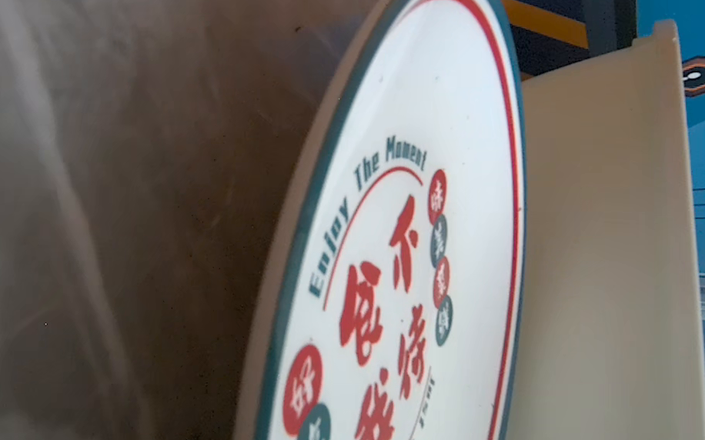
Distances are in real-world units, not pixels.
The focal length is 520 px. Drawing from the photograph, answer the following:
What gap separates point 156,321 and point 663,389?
0.199 m

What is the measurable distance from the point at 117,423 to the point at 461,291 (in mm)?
143

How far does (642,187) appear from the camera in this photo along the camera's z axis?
0.246 metres

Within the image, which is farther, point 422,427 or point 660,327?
point 660,327

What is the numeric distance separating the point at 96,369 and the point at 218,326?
0.106ft

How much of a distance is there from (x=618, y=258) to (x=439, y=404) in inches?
3.91

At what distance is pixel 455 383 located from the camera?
0.677 feet

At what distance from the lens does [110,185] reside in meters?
0.084

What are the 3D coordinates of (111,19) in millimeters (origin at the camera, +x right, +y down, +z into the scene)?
(-43, -33, 84)

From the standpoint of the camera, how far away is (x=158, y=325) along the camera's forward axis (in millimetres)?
95

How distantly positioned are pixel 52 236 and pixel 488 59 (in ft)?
0.484

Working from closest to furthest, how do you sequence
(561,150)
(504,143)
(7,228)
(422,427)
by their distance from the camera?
(7,228) → (422,427) → (504,143) → (561,150)

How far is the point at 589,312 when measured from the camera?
0.796ft

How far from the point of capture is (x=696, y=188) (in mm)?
561

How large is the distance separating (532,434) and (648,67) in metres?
0.167

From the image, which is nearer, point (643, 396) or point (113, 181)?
point (113, 181)

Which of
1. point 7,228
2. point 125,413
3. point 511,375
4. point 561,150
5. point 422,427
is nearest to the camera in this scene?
point 7,228

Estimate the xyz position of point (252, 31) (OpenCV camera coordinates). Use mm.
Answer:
(-25, -43, 123)

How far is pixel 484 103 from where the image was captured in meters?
0.189

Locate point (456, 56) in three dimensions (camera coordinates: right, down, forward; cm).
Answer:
(2.9, -4.6, 16.4)

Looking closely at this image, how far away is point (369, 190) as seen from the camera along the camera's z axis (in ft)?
0.462

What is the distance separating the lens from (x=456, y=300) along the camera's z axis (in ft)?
0.667

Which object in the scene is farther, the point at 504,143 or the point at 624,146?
the point at 624,146
